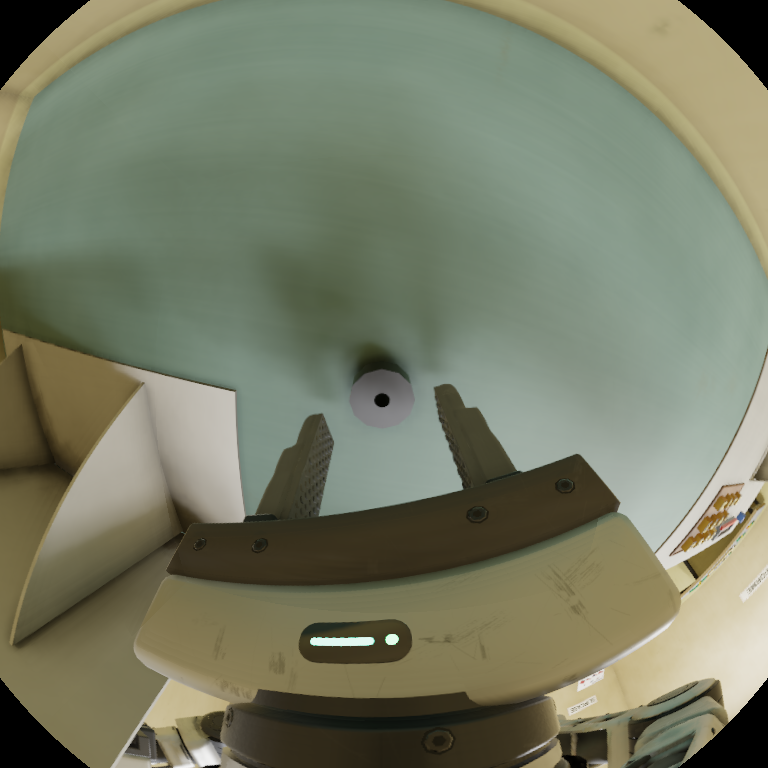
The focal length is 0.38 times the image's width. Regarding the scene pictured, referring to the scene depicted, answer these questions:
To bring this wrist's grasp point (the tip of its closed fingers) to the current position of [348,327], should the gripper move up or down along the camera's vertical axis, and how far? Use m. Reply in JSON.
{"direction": "up", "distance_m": 0.049}

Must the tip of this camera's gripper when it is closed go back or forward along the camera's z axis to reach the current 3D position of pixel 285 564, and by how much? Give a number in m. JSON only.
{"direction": "back", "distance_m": 0.100}

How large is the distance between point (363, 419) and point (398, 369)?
3.4 centimetres

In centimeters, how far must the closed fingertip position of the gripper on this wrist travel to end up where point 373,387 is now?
1.6

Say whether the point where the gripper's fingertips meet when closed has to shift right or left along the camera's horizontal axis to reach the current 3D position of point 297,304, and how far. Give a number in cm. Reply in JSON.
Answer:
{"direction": "left", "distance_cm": 4.7}

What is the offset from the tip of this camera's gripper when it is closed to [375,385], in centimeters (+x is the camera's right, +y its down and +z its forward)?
(-0.3, -1.6, 0.3)

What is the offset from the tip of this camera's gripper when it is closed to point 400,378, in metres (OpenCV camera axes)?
(0.010, -0.020, 0.002)

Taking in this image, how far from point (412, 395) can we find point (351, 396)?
0.033m

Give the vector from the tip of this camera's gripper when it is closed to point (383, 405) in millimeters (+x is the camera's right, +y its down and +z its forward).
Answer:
(1, -5, 10)

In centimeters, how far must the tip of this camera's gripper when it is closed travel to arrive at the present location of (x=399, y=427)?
3.9

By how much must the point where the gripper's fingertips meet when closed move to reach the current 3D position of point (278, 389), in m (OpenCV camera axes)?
(-0.065, -0.013, 0.023)

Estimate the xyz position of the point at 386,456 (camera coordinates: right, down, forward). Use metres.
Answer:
(0.002, 0.050, 0.196)

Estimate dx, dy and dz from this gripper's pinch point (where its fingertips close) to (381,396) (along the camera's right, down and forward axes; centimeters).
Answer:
(0.0, -0.9, 2.1)

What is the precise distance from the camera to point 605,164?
0.379ft

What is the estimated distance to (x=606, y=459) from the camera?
20.9 cm

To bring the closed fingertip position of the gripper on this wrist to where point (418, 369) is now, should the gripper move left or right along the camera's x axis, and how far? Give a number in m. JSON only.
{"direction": "right", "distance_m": 0.022}

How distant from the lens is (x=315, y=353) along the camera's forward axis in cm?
16.7

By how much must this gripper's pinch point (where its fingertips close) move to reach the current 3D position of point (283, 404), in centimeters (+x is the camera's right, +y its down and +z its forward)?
(-6.3, -0.4, 2.7)

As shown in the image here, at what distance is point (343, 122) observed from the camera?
0.114 metres

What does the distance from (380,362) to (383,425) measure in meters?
0.036
